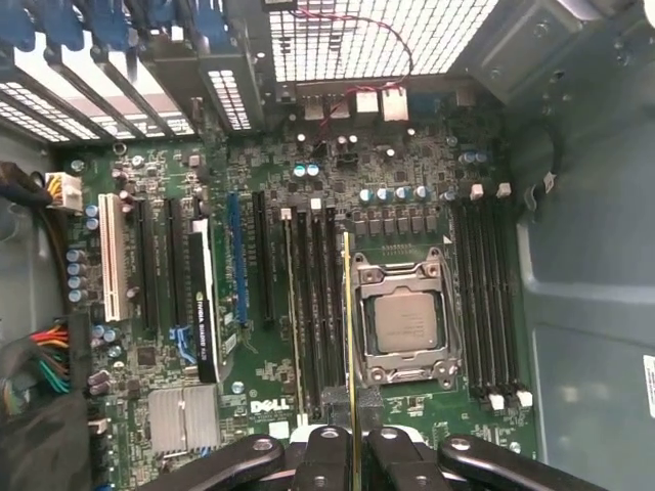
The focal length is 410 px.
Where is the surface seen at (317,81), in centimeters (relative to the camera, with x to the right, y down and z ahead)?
(-0.5, -11.0, 26.2)

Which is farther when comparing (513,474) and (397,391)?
(397,391)

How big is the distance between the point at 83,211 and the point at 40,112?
0.076 metres

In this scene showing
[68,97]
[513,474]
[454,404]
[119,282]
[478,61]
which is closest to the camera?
[513,474]

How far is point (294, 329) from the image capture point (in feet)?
0.930

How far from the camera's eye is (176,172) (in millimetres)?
289

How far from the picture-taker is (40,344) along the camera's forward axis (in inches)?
9.29

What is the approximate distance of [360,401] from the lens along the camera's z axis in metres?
0.146

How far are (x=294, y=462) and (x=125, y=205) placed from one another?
234 mm

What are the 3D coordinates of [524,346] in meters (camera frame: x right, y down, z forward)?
(0.146, 0.070, 0.297)

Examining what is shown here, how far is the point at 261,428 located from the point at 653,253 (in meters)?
0.253

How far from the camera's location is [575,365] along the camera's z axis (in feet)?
0.816

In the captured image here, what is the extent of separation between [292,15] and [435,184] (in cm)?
16.1

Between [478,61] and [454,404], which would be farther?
[454,404]

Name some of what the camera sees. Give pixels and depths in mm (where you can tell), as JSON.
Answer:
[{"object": "socket", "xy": [402, 323], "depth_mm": 285}, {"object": "ram", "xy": [348, 308]}]

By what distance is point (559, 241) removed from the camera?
0.852ft

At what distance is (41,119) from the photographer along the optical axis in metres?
0.236

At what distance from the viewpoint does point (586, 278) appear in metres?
0.235
